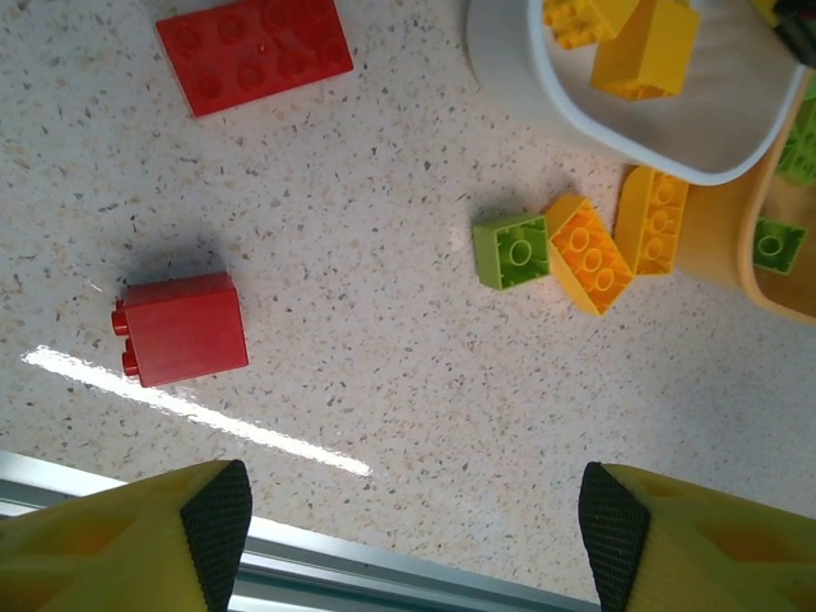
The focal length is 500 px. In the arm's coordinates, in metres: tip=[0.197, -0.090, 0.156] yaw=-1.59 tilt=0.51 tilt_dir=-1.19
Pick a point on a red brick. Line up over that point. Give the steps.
Red brick: at (185, 328)
Going straight down, the gripper lands at: (264, 301)
Error right in the picture ≈ -0.034 m
Error up in the picture ≈ 0.001 m
Picture right, in the arm's axes = (cos(yaw), sin(yaw)) = (cos(-1.59), sin(-1.59)) = (-0.019, -1.000)
Picture up, in the arm's axes = (-sin(yaw), cos(yaw)) = (1.000, -0.019)
Move = error right * picture right + error up * picture up = -0.034 * (-0.019, -1.000) + 0.001 * (1.000, -0.019) = (0.002, 0.034) m
Target = tip + move = (0.197, -0.090) + (0.002, 0.034) = (0.199, -0.056) m
Distance to move = sqrt(0.002^2 + 0.034^2) = 0.034 m
Lined up before moving (within 0.02 m)? 0.034 >= 0.02, so no
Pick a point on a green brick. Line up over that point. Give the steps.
Green brick: at (513, 250)
Going straight down, the gripper lands at: (264, 301)
Error right in the picture ≈ 0.125 m
Error up in the picture ≈ 0.014 m
Picture right, in the arm's axes = (cos(yaw), sin(yaw)) = (cos(-1.59), sin(-1.59)) = (-0.019, -1.000)
Picture up, in the arm's axes = (-sin(yaw), cos(yaw)) = (1.000, -0.019)
Move = error right * picture right + error up * picture up = 0.125 * (-0.019, -1.000) + 0.014 * (1.000, -0.019) = (0.012, -0.125) m
Target = tip + move = (0.197, -0.090) + (0.012, -0.125) = (0.209, -0.215) m
Distance to move = sqrt(0.012^2 + (-0.125)^2) = 0.126 m
Lined up before moving (within 0.02 m)? 0.126 >= 0.02, so no
